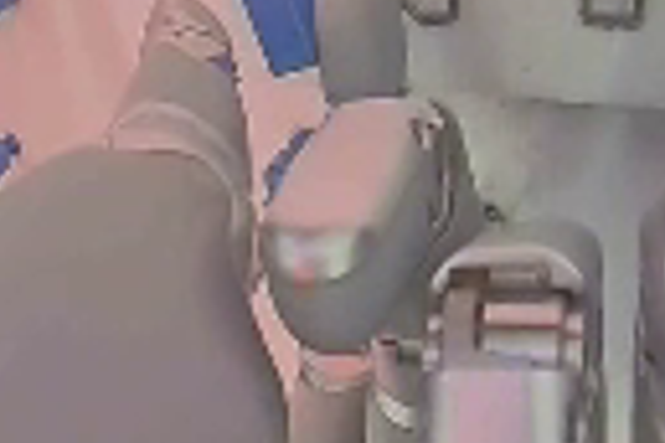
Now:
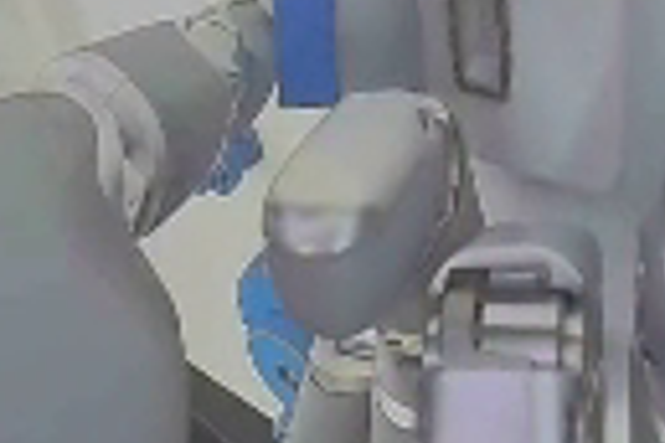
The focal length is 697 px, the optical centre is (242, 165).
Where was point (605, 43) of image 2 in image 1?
out of view
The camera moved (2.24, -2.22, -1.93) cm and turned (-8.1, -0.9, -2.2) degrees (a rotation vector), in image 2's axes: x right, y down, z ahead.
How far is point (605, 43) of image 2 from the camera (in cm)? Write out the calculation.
In image 1: out of view, so can't triangulate
Depth by eye ~ 10.4 cm
